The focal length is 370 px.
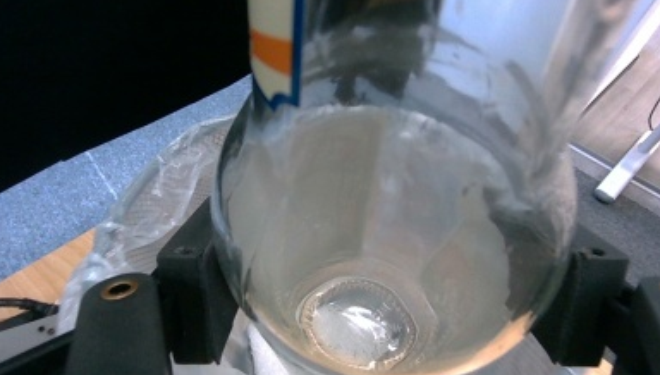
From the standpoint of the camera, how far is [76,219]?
3.996 feet

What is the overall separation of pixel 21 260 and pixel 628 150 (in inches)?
85.38

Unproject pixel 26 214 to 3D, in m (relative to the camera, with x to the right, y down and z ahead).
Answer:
(-0.992, 0.087, 1.223)

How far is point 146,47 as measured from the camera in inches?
40.35

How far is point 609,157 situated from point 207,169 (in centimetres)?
167.6

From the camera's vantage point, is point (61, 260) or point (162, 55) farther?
point (162, 55)

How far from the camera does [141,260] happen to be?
0.199m

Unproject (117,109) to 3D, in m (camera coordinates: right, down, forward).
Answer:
(-0.628, -0.231, 1.108)

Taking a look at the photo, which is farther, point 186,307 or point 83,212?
point 83,212

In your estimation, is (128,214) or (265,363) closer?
(128,214)

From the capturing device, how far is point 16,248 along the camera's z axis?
1151 millimetres

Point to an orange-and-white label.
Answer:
[274, 42]

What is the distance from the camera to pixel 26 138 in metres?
1.011

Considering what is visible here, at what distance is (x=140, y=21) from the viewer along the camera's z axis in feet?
3.161

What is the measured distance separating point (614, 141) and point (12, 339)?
1864mm

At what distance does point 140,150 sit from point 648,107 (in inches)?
84.02

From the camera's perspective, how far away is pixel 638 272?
1.128m

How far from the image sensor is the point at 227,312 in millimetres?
81
